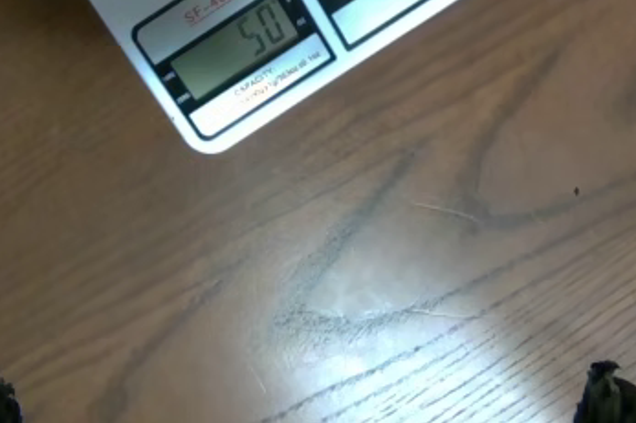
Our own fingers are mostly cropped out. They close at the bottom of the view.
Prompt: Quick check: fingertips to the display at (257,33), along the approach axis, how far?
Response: Around 18.2 cm to go.

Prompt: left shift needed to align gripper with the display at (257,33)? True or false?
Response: true

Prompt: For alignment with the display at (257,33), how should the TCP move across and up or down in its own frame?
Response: The gripper should go 1.8 cm to the left and 2.6 cm up.

